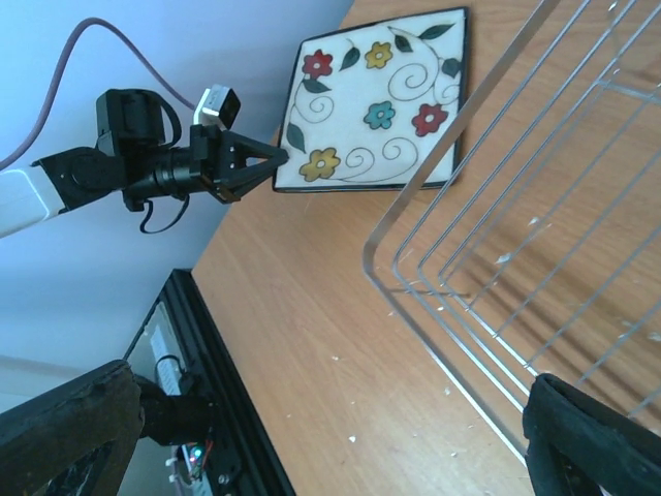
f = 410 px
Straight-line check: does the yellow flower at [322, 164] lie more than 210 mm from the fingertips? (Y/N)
Y
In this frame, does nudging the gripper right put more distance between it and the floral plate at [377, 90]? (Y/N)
N
